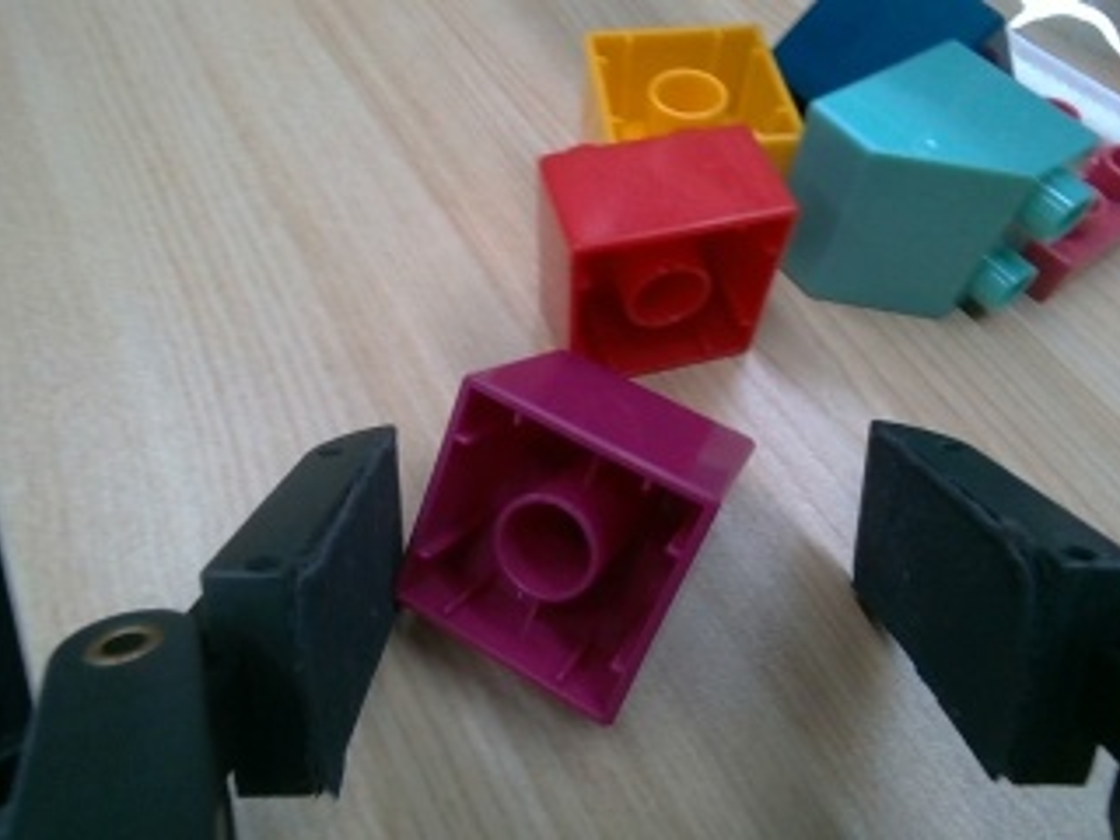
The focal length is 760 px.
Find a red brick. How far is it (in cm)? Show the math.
Pixel: (663, 246)
Edge pixels: (565, 268), (790, 228)
Size in pixels = √((790 − 565)² + (268 − 228)²) = 229 px
True size ≈ 3.2 cm
Depth = focal length × true size ÷ size in pixels = 760 × 3.2 ÷ 229 = 10.6 cm
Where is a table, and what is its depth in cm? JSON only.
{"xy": [183, 229], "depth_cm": 13.9}
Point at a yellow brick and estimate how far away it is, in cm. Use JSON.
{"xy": [694, 85], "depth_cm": 13.0}
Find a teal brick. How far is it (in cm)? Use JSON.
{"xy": [922, 180], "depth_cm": 10.9}
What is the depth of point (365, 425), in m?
0.119
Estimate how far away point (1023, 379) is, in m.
0.125
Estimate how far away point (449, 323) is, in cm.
12.9
